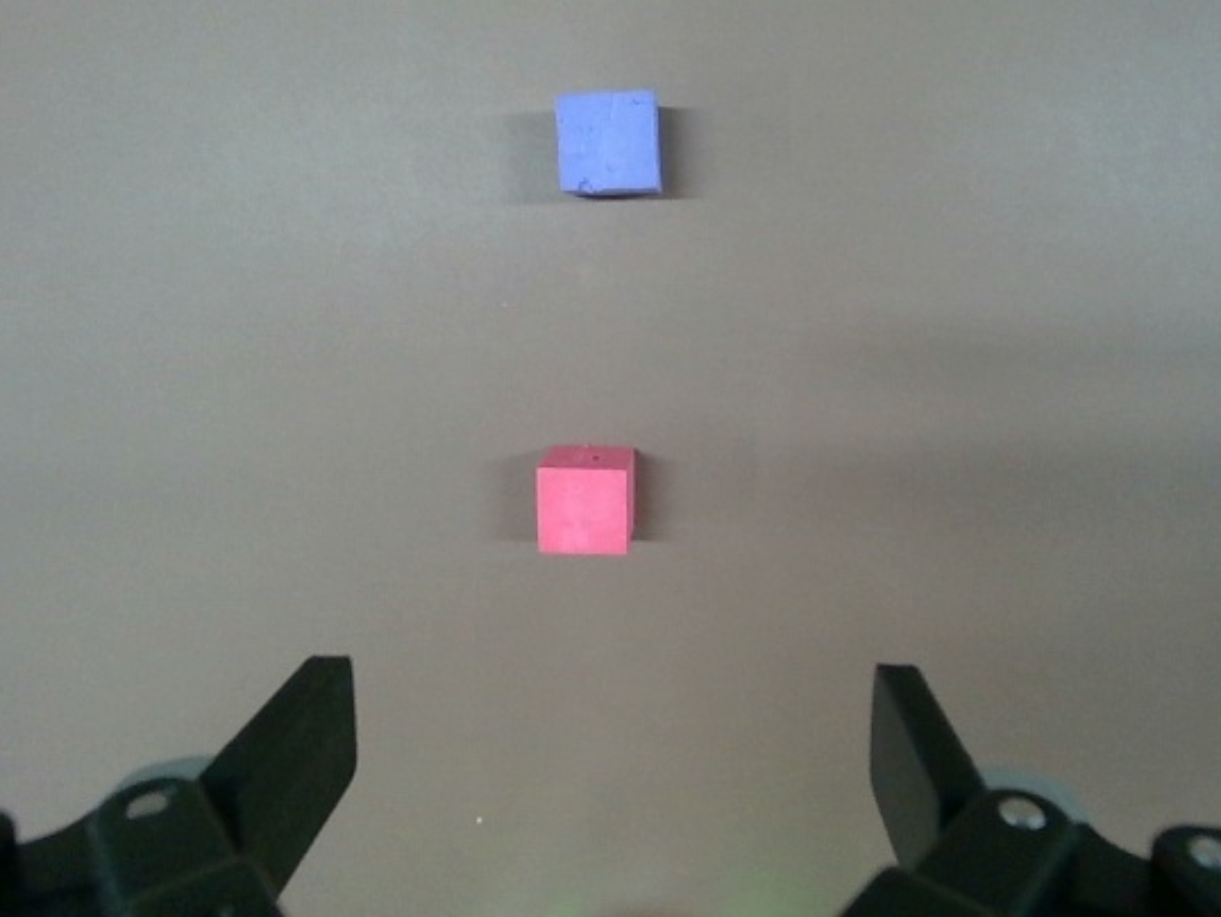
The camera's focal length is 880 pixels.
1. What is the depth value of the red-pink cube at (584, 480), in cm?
57.8 cm
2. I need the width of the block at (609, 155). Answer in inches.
2.5 in
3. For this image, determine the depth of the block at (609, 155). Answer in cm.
54.9 cm
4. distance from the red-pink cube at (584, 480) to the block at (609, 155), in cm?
20.8 cm
